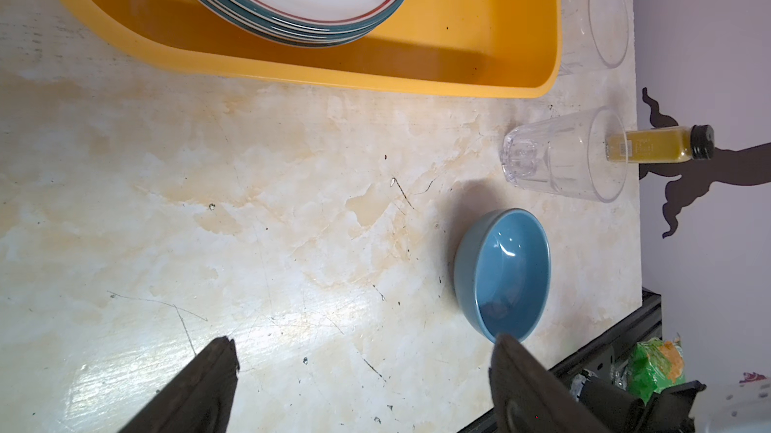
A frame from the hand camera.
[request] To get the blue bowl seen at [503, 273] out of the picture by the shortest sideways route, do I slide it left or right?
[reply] right
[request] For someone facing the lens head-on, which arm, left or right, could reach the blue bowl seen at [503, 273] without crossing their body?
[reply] left
